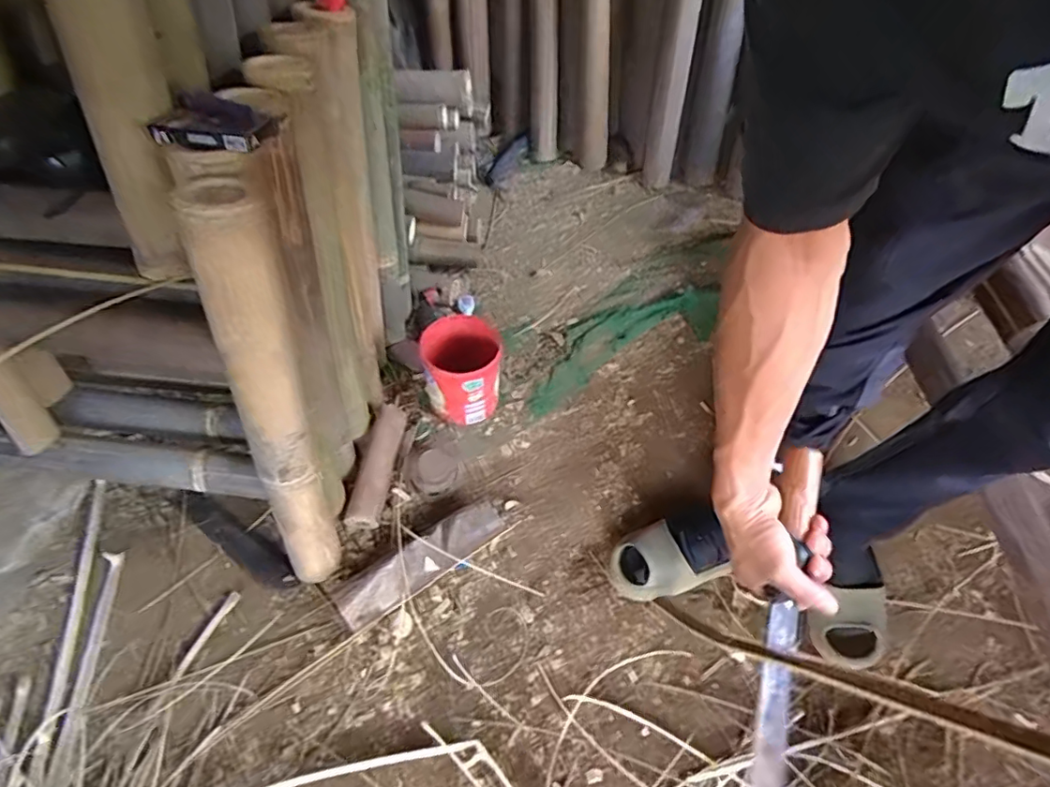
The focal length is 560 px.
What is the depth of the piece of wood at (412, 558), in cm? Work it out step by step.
Endpoints: (340, 615), (514, 501)
Actual size ≈ 33.0 cm
Apparent size = √((514 − 340)² + (615 − 501)²) = 208 px
Distance = focal length × actual size / apparent size = 560 × 33.0 / 208 = 88.8 cm
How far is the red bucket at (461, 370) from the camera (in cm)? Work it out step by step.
Endpoints: (461, 314), (461, 426)
Actual size ≈ 21.0 cm
Apparent size = 426 − 314 = 112 px
Distance = focal length × actual size / apparent size = 560 × 21.0 / 112 = 105.0 cm
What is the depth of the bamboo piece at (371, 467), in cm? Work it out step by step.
Endpoints: (395, 403), (356, 530)
Actual size ≈ 23.6 cm
Apparent size = √((395 − 356)² + (530 − 403)²) = 133 px
Distance = focal length × actual size / apparent size = 560 × 23.6 / 133 = 99.4 cm
